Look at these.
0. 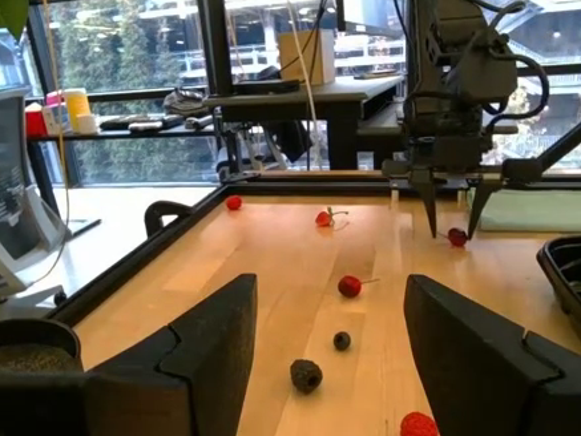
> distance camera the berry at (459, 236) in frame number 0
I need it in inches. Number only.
22.9
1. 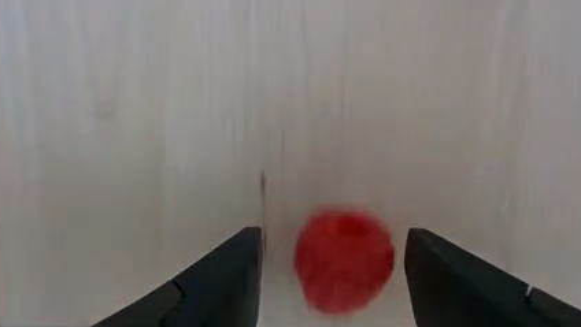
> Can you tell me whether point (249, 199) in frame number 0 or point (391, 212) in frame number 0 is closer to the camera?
point (391, 212) in frame number 0
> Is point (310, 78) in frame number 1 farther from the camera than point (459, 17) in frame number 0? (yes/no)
No.
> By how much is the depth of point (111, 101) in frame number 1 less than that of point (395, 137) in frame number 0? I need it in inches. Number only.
40.8
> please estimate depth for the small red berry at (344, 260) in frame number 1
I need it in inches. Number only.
4.6
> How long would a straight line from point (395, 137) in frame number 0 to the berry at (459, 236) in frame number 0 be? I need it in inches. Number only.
25.0
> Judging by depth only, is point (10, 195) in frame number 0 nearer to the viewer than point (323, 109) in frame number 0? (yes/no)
No.
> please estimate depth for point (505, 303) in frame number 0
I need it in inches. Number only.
17.4
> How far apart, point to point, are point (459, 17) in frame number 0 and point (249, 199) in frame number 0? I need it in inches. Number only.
18.8
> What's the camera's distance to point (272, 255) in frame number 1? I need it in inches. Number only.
5.1
